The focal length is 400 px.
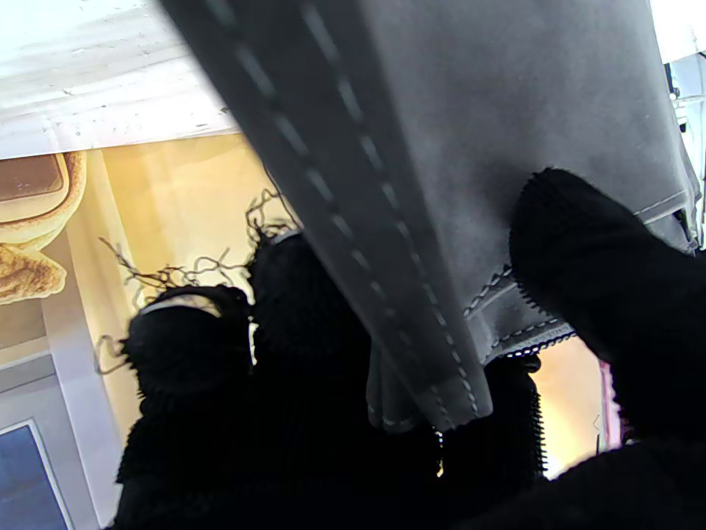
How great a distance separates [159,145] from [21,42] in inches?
11.03

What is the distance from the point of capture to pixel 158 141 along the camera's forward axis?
1.611 feet

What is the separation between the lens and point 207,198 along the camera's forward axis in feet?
1.67

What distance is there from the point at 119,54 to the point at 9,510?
0.43 metres

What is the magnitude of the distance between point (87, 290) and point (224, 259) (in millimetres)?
144

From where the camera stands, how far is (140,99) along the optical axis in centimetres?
34.1

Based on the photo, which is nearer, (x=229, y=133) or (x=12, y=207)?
(x=12, y=207)

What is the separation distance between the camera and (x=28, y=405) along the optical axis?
1.327ft

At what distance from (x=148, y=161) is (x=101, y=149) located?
48 mm

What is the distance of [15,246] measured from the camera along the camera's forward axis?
41.7cm

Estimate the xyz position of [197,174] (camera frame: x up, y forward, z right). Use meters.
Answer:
(0.113, 0.510, -0.192)

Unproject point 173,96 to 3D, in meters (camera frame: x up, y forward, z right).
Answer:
(0.145, 0.355, -0.154)

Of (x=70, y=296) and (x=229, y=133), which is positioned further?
(x=229, y=133)

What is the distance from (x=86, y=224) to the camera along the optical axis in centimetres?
44.6

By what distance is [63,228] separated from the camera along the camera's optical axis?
43.7cm

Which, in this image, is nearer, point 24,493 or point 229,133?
point 24,493

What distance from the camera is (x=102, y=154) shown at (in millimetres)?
467
